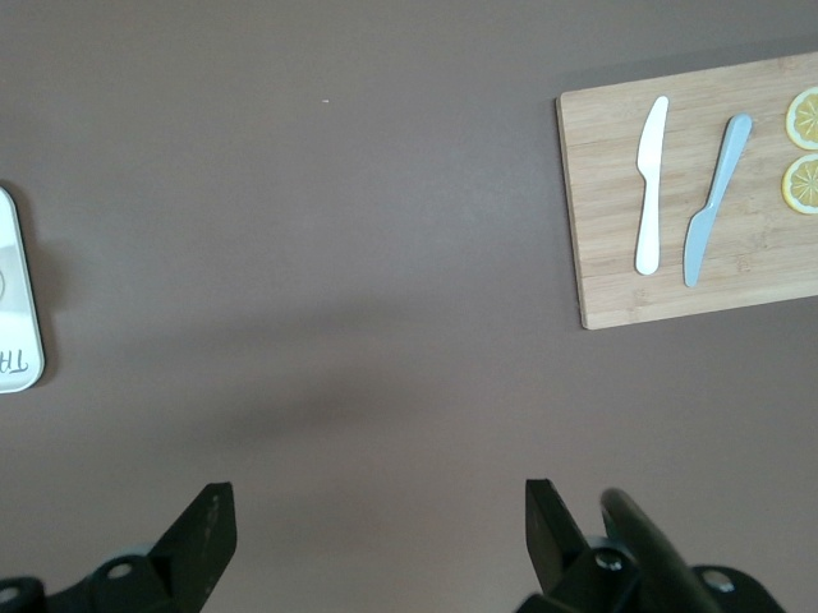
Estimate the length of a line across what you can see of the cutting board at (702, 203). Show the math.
Actual size ≈ 23.7 cm
Edges: (683, 74), (718, 309)
Size in pixels = √((718 − 683)² + (309 − 74)²) = 238 px
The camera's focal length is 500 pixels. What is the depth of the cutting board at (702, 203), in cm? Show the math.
Depth = focal length × actual size / size in pixels = 500 × 23.7 / 238 = 49.8 cm
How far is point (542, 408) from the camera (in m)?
0.53
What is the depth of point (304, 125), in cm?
49.3
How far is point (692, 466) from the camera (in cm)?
53.8
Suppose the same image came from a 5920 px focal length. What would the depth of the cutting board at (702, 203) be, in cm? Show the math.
Depth = focal length × actual size / size in pixels = 5920 × 23.7 / 238 = 589.5 cm
